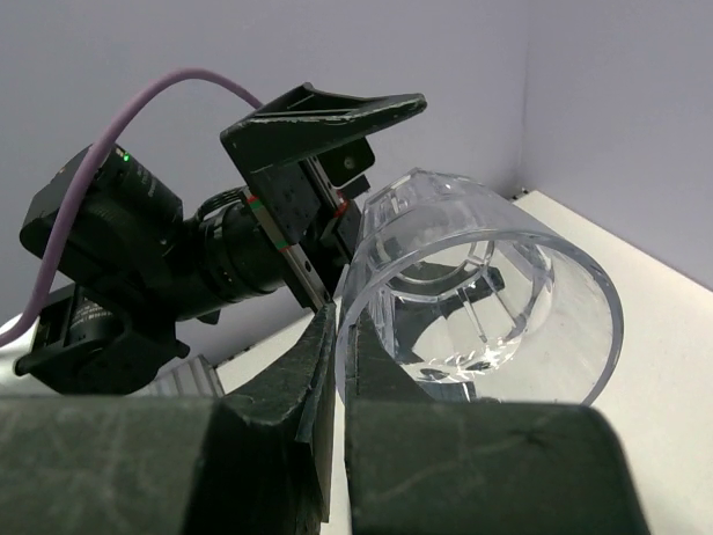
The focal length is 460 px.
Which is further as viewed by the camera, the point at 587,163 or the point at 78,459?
the point at 587,163

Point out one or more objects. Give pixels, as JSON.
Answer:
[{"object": "glass", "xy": [479, 300]}]

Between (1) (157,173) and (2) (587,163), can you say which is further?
(2) (587,163)

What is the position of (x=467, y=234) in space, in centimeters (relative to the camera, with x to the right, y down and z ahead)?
(3.1, -0.9, 12.7)

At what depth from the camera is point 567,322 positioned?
0.170 m

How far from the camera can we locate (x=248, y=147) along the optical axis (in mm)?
196

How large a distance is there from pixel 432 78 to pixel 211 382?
0.599 metres

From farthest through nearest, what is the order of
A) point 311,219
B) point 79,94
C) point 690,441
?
point 690,441 > point 79,94 > point 311,219

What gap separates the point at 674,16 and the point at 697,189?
0.753ft

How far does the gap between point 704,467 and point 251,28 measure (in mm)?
731

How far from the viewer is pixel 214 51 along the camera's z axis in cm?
52.3

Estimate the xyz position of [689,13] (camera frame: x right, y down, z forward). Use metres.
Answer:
(0.396, -0.302, 0.527)

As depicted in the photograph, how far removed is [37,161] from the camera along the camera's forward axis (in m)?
0.494

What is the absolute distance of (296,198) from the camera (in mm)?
236

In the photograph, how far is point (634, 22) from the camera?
58.6cm

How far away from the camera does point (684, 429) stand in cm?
54.7

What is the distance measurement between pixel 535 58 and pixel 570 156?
0.180m

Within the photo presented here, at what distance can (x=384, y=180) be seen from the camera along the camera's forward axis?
764 mm
